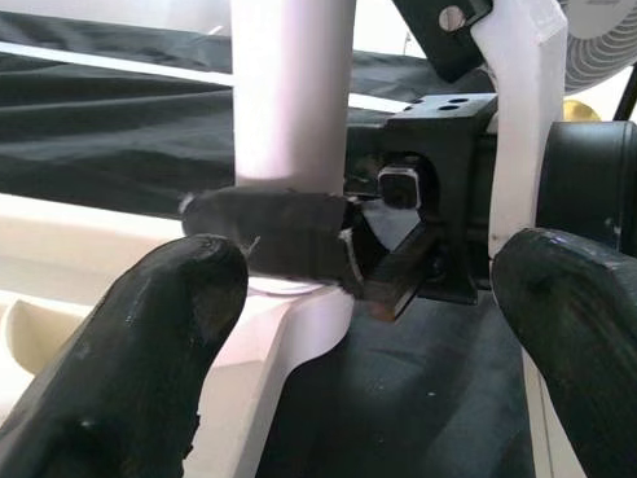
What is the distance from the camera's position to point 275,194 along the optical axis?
6.09 inches

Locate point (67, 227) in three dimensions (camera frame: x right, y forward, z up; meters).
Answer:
(-0.107, 0.226, 0.005)

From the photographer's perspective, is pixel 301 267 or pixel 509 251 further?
pixel 301 267

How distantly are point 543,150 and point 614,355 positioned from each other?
0.071m

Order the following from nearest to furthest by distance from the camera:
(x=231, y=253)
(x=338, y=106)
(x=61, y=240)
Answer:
(x=231, y=253)
(x=338, y=106)
(x=61, y=240)

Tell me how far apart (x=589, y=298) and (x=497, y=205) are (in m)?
0.059

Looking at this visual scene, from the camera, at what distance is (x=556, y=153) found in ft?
0.413

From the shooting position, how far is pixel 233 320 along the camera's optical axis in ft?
0.315

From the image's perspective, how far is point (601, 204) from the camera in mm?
119

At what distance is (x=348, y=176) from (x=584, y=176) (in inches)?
3.26

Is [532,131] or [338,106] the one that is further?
[338,106]

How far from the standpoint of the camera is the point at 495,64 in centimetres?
12.1

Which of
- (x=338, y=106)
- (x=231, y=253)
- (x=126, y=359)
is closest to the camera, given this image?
(x=126, y=359)

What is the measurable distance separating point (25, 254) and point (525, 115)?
0.670 feet

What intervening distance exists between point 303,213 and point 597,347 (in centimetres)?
9.0

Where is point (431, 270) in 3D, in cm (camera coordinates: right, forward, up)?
(3.1, 14.6, -0.9)

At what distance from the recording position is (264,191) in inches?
6.20

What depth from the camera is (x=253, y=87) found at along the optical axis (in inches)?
6.46

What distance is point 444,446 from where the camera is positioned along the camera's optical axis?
19.0 cm

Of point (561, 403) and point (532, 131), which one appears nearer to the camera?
point (561, 403)

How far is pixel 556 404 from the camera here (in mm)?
79

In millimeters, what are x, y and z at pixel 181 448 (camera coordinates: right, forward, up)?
(-19, 72, -29)

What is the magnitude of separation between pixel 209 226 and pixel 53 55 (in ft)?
1.384
